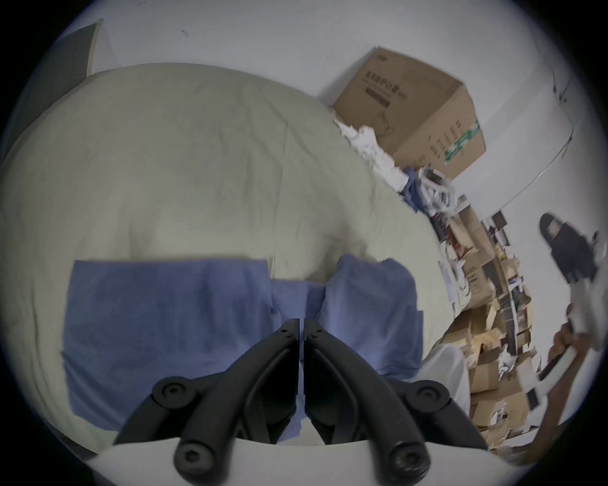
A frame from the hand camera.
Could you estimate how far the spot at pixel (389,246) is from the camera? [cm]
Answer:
34.7
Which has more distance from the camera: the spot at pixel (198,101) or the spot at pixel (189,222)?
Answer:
spot at pixel (198,101)
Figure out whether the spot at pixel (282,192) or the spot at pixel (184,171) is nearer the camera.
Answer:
spot at pixel (184,171)
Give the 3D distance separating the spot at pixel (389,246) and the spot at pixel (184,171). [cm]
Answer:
38.2
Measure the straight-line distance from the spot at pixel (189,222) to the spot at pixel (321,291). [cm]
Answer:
16.4
